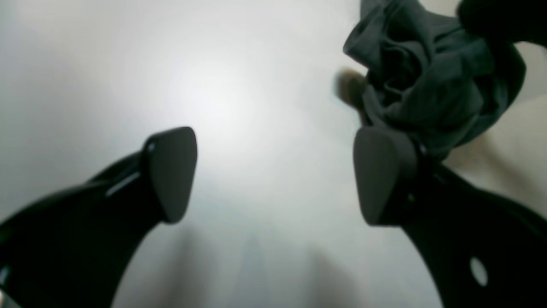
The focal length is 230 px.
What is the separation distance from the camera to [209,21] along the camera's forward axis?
23.3 centimetres

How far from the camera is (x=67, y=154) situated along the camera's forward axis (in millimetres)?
164

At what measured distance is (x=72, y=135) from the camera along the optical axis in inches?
6.64

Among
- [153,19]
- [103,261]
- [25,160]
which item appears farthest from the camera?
[153,19]

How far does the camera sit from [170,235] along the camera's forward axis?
0.524ft

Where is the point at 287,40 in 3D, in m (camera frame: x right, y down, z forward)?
(0.010, -0.123, 0.246)

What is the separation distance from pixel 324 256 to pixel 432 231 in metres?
0.122

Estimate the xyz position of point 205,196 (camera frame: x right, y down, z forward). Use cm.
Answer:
(-5.4, 3.0, 17.3)

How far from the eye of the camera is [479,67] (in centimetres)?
14.8

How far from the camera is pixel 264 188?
0.184 meters

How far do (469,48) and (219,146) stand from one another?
186mm

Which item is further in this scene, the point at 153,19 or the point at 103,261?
the point at 153,19

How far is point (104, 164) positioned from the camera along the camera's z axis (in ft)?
0.546

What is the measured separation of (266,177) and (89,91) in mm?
156

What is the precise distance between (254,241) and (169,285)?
0.061 metres

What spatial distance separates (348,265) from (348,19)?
0.882 ft

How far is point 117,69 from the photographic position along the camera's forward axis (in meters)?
0.195

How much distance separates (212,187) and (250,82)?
104 millimetres

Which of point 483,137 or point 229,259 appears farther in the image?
point 483,137

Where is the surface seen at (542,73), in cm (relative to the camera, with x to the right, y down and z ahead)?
(38.4, -12.1, 32.8)

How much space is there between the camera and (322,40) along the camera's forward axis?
10.08 inches

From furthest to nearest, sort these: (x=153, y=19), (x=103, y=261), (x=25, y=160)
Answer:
(x=153, y=19) → (x=25, y=160) → (x=103, y=261)
